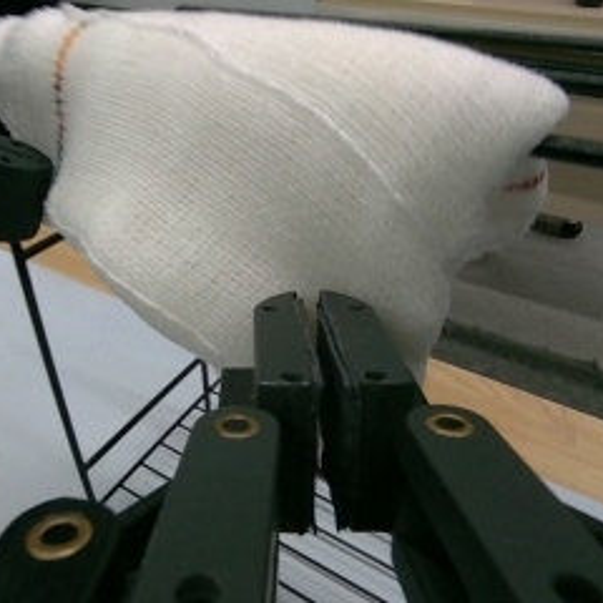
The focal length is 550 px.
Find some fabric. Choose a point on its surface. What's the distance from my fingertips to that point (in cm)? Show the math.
Where the fingertips would meet: at (303, 333), depth ≈ 11.2 cm
Fabric: at (290, 154), depth ≈ 11.8 cm
Ahead = object depth - fingertip depth = 11.8 - 11.2 = 0.6 cm
Right of the fingertips ≈ -0.2 cm
Down from the fingertips ≈ -3.8 cm
Straight-line distance = √(ahead² + right² + down²) = √(0.6² + (-0.2)² + (-3.8)²) = 3.9 cm
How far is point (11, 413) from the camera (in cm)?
39.2
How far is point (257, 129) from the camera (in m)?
0.120
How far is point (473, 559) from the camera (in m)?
0.050
